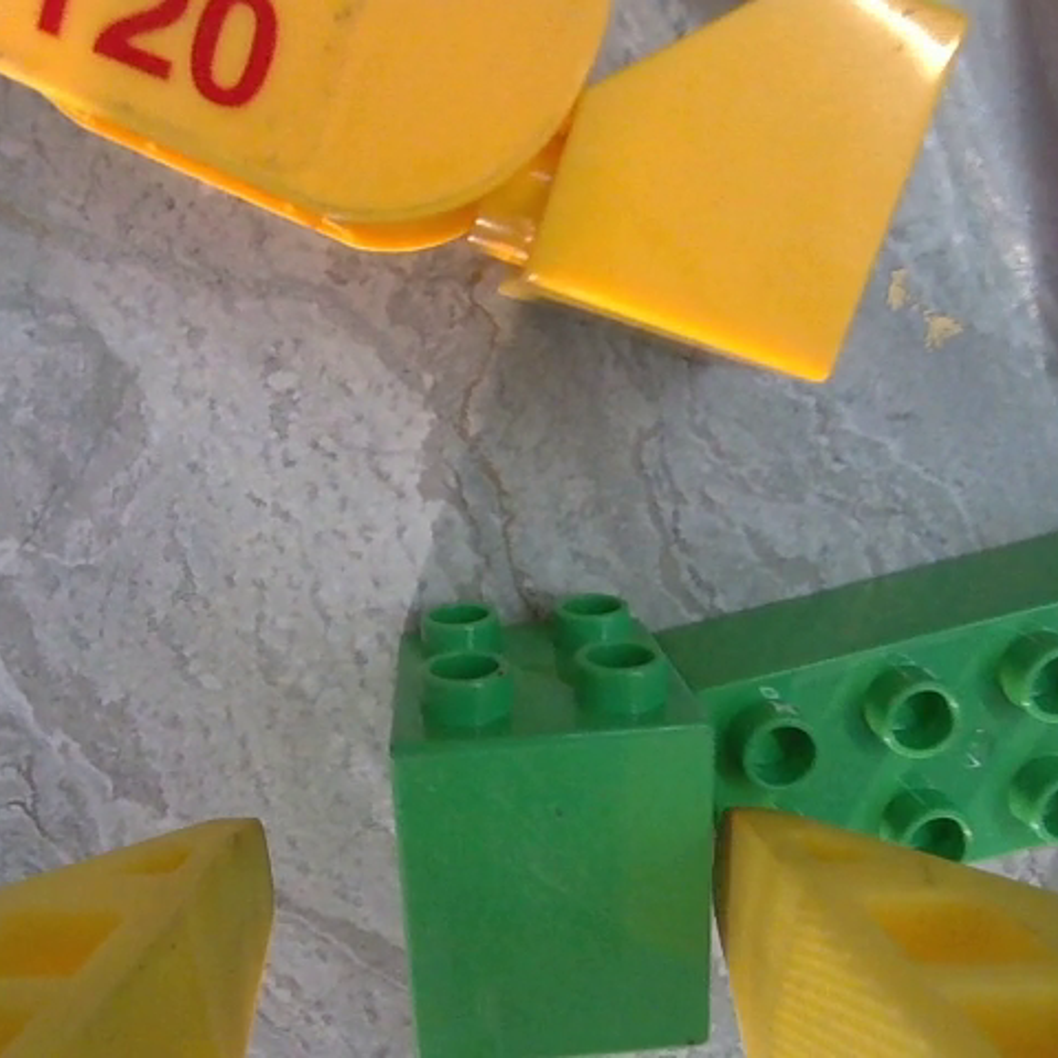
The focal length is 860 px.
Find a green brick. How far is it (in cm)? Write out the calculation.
Position in the image: (975, 706)
Edge pixels: (916, 570), (988, 857)
Span in the image = √((988 - 916)² + (857 - 570)²) = 296 px
Physical span ≈ 3.5 cm
Distance from the camera = focal length · physical span / span in the image = 860 · 3.5 / 296 = 10.2 cm
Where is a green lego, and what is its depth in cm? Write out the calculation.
Position in the image: (549, 748)
Edge pixels: (399, 835), (711, 817)
Span in the image = √((711 - 399)² + (835 - 817)²) = 313 px
Physical span ≈ 3.1 cm
Distance from the camera = focal length · physical span / span in the image = 860 · 3.1 / 313 = 8.5 cm
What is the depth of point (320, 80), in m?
0.067
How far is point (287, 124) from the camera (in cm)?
6.8
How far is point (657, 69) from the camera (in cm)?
6.9
